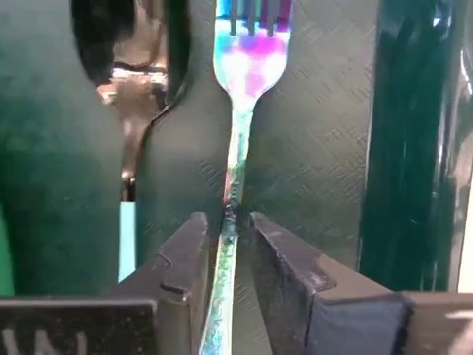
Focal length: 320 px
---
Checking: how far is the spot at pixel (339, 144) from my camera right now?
Approximately 11.7 centimetres.
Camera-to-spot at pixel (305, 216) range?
Depth: 12.1 centimetres.
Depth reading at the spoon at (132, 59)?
I'd say 10.7 centimetres.
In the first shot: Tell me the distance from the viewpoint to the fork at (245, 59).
Depth: 10.7 centimetres.
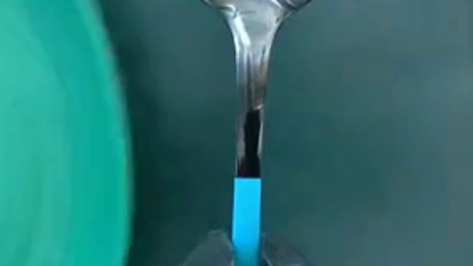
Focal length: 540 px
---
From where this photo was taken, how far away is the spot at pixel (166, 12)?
17.7 centimetres.
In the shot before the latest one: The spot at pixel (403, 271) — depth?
12.1 centimetres from the camera.
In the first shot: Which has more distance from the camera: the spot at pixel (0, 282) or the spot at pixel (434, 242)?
The spot at pixel (434, 242) is further.
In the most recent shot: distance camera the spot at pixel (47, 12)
Approximately 16.7 centimetres.
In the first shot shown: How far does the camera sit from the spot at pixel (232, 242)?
I'd estimate 11.7 centimetres.
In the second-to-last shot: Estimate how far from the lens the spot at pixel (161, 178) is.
The spot at pixel (161, 178) sits about 12.0 centimetres away.
